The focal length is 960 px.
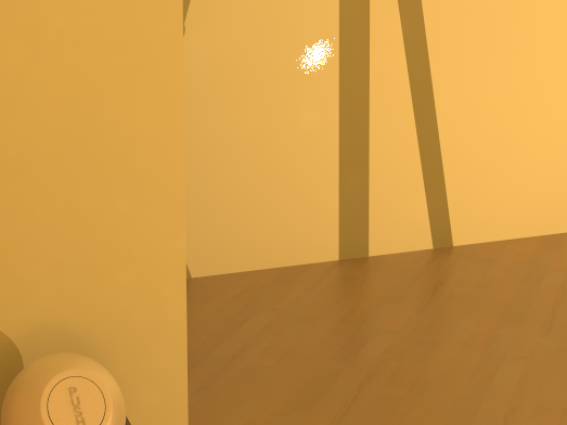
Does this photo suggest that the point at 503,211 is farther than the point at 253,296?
Yes

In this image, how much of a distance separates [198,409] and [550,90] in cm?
201

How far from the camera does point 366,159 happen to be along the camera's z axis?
358cm

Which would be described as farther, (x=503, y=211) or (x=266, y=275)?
(x=503, y=211)

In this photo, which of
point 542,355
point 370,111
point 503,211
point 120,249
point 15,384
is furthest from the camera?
point 503,211

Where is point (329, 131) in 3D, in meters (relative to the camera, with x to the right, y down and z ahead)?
(0.16, -0.29, 3.49)

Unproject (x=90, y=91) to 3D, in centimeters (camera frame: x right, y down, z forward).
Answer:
(-35, -22, 171)

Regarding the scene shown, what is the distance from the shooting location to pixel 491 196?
151 inches

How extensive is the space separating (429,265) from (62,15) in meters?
2.25

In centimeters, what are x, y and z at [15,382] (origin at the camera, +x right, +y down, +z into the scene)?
(-46, 29, 162)

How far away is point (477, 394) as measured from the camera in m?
2.69

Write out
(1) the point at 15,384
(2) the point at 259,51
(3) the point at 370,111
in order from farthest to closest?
(3) the point at 370,111 > (2) the point at 259,51 > (1) the point at 15,384

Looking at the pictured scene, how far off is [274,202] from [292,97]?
39cm

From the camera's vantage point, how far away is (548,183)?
392cm

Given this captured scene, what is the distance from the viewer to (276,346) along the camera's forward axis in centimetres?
294

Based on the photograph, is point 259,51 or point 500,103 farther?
point 500,103

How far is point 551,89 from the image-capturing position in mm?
3795

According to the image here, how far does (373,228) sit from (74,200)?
2.05 m

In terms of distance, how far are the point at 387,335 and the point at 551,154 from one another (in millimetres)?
1272

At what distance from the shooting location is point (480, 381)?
2767mm

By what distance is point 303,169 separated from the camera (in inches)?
137

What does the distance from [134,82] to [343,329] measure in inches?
60.5

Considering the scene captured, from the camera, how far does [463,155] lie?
3.73m
